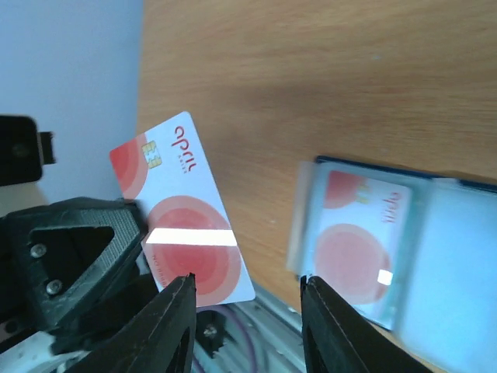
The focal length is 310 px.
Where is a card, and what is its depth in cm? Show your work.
Pixel: (161, 167)
Edge pixels: (148, 131), (211, 304)
Apparent span = sqrt((211 - 148)^2 + (304 - 131)^2) = 184 px
True span: about 8.4 cm
Depth = focal length * true span / apparent span = 310 * 8.4 / 184 = 14.2 cm
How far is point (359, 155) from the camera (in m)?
0.207
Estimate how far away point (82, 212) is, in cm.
15.0
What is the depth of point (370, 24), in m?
0.198
